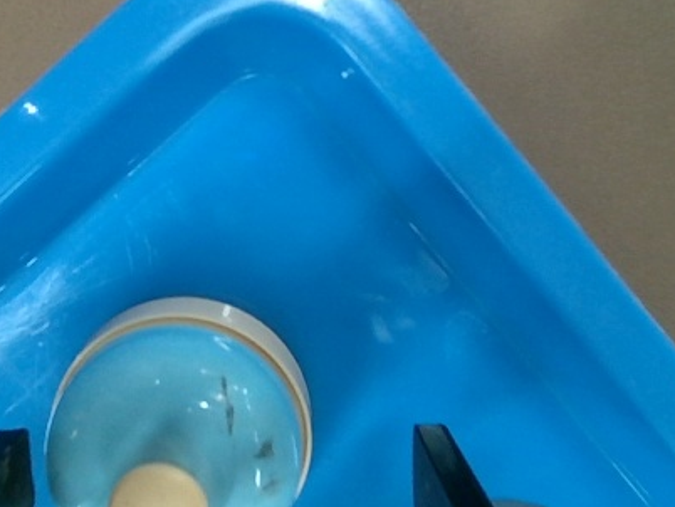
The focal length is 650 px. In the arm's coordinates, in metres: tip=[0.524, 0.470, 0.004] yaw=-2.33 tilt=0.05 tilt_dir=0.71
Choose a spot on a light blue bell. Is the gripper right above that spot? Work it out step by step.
Light blue bell: at (180, 432)
Going straight down, the gripper lands at: (221, 438)
Offset right in the image ~ -0.005 m
Offset up in the image ~ 0.016 m
Image right, in the arm's axes = (cos(yaw), sin(yaw)) = (cos(-2.33), sin(-2.33)) = (-0.688, -0.725)
Image up, in the arm's axes = (-sin(yaw), cos(yaw)) = (0.725, -0.688)
Move = offset right * image right + offset up * image up = -0.005 * (-0.688, -0.725) + 0.016 * (0.725, -0.688) = (0.015, -0.007) m
Goal = tip + move = (0.524, 0.470) + (0.015, -0.007) = (0.539, 0.463) m
Length of the move = sqrt(0.015**2 + (-0.007)**2) = 0.017 m
Lined up (within 0.02 m)? 0.017 < 0.02, so yes
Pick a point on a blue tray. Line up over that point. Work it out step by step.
Blue tray: at (277, 15)
Going straight down, the gripper lands at: (221, 438)
Offset right in the image ~ 0.015 m
Offset up in the image ~ 0.100 m
Image right, in the arm's axes = (cos(yaw), sin(yaw)) = (cos(-2.33), sin(-2.33)) = (-0.688, -0.725)
Image up, in the arm's axes = (-sin(yaw), cos(yaw)) = (0.725, -0.688)
Move = offset right * image right + offset up * image up = 0.015 * (-0.688, -0.725) + 0.100 * (0.725, -0.688) = (0.062, -0.080) m
Goal = tip + move = (0.524, 0.470) + (0.062, -0.080) = (0.586, 0.390) m
Length of the move = sqrt(0.062**2 + (-0.080)**2) = 0.101 m
Lined up before the move (within 0.02 m)? 0.101 >= 0.02, so no
